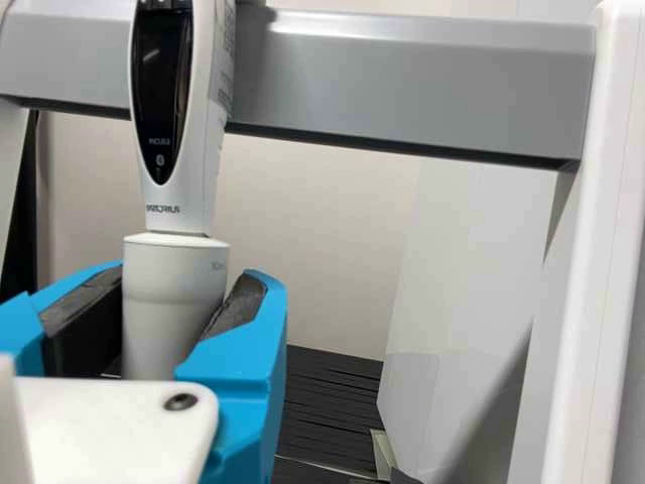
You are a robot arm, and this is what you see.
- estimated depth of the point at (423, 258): 42.4 cm
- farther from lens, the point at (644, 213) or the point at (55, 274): the point at (55, 274)
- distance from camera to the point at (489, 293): 27.8 cm
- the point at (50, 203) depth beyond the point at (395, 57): 83.6 cm
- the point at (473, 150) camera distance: 16.3 cm
